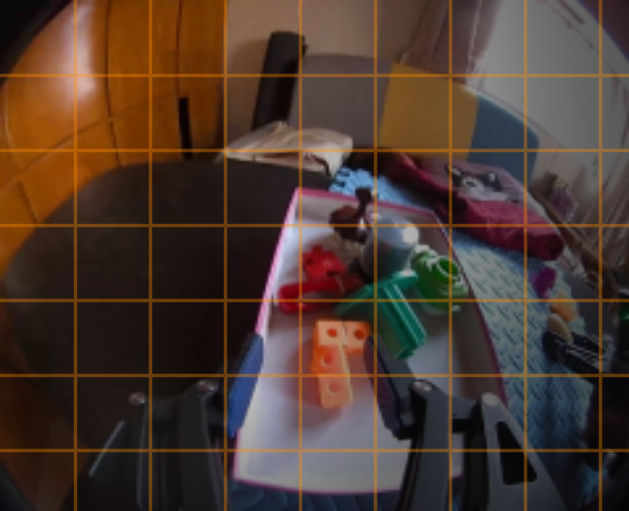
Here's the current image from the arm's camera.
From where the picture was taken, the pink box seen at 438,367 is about 0.171 meters away.
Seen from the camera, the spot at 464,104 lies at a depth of 0.631 meters.
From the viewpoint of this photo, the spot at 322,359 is 0.152 meters away.
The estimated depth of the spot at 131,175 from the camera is 0.438 meters.
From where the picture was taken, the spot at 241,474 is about 0.095 meters away.
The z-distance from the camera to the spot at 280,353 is 0.171 meters.
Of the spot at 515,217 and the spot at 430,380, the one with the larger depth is the spot at 515,217.
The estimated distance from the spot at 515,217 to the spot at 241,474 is 0.555 meters.
